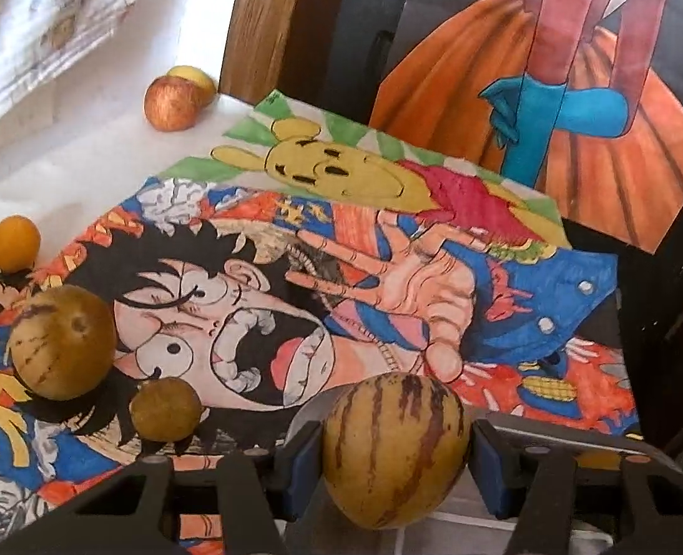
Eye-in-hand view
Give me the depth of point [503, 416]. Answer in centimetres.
Maybe 20.0 cm.
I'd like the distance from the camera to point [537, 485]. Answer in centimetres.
Around 7.6 cm.
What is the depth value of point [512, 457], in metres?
Roughly 0.099 m.
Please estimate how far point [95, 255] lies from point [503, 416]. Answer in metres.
~0.247 m
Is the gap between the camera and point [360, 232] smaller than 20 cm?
no
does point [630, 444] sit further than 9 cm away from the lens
yes
